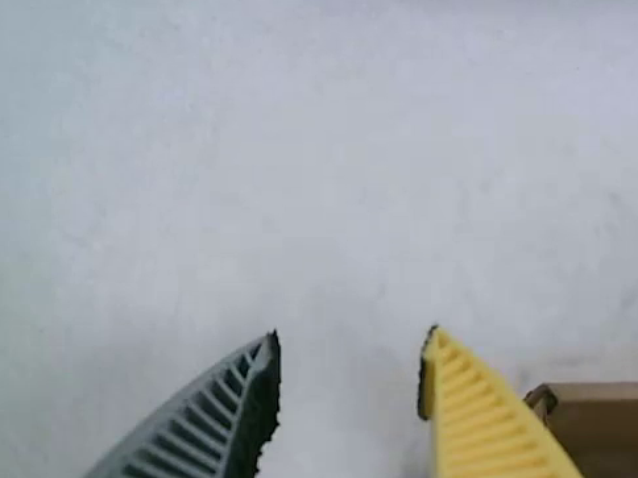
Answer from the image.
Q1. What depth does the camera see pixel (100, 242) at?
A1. 0.248m.

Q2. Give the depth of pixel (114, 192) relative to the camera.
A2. 0.264m.

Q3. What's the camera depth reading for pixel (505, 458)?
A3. 0.094m.

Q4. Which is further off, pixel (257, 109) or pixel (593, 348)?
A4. Pixel (257, 109).

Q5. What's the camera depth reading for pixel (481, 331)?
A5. 0.219m.

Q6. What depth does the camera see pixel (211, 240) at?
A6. 0.248m.

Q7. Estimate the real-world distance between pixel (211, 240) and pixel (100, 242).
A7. 0.046m.

